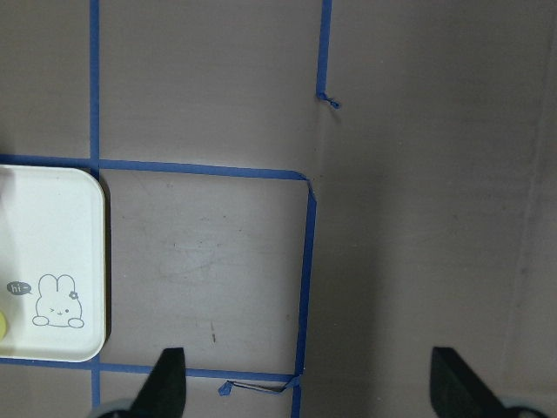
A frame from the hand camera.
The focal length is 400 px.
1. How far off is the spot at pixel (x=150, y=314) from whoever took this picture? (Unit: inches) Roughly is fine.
Looks like 18 inches.
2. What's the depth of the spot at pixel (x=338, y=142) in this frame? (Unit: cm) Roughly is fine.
It's roughly 44 centimeters from the lens.
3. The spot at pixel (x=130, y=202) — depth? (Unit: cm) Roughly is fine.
The depth is 45 centimeters.
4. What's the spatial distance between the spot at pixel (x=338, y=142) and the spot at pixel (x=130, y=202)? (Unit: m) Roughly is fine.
Straight line: 0.24 meters.
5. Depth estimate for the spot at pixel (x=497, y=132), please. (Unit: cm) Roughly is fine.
It's about 43 centimeters away.
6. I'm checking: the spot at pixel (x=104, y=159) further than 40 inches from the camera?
No
